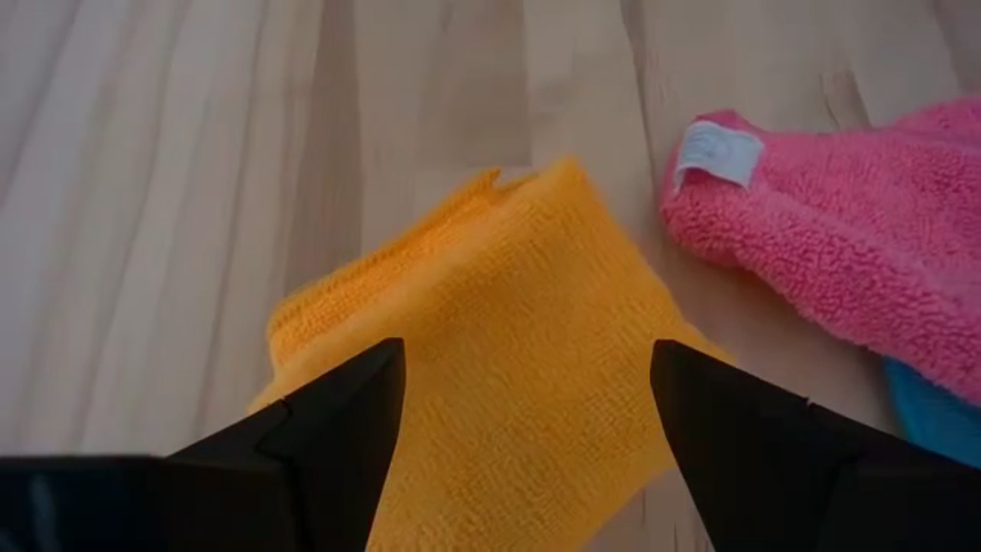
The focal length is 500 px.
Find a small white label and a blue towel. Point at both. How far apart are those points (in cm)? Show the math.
Small white label: at (721, 151), depth ≈ 15.9 cm
Blue towel: at (938, 419), depth ≈ 14.8 cm
Difference across the image ≈ 10.3 cm
Depth difference = 15.9 − 14.8 = 1.1 cm
Distance = √(difference across the image² + depth difference²) = √(10.3² + 1.1²) = 10.4 cm
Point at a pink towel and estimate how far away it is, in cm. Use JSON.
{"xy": [816, 212], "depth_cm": 14.9}
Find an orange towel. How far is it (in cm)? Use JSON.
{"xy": [515, 290], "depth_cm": 12.2}
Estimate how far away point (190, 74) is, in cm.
21.0
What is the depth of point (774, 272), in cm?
14.9
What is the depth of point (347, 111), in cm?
20.2
